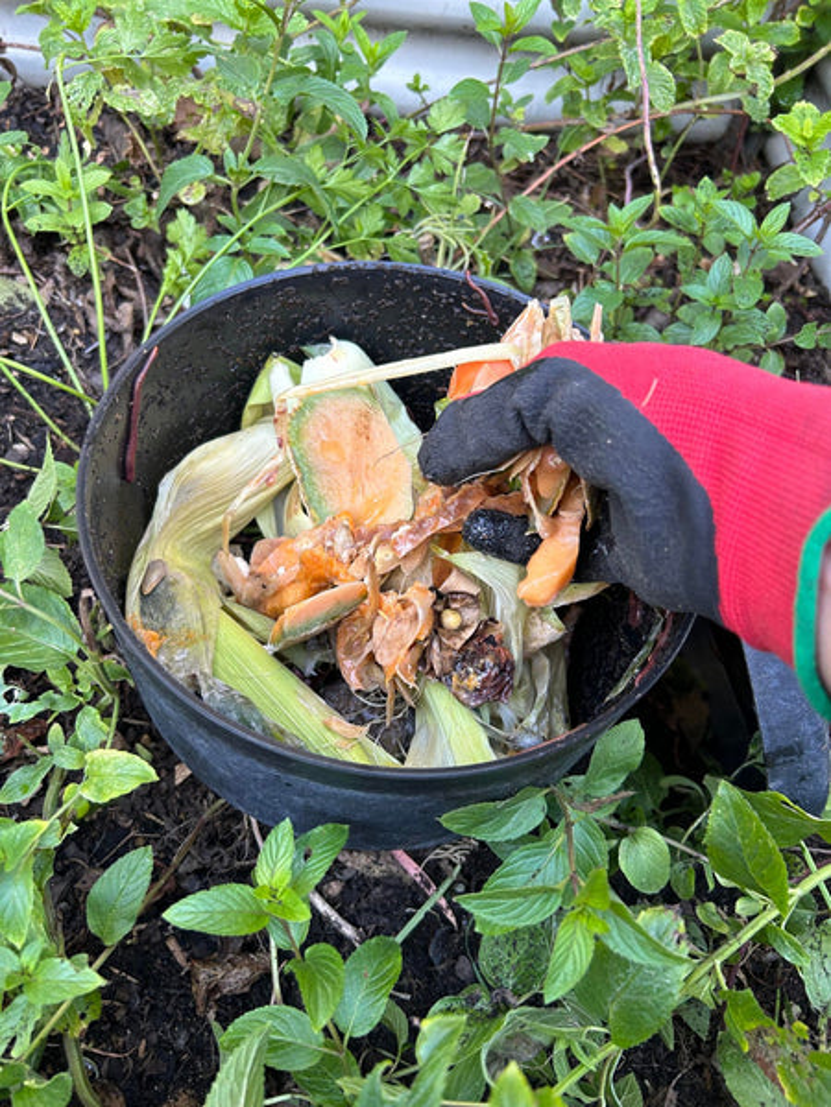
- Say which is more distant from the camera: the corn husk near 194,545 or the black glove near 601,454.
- the corn husk
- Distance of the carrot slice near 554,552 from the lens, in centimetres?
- 56 cm
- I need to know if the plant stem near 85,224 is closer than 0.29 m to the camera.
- no
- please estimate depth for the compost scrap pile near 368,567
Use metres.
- 0.59 m
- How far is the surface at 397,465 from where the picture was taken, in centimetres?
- 63 cm
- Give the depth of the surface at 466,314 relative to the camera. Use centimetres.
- 63 cm
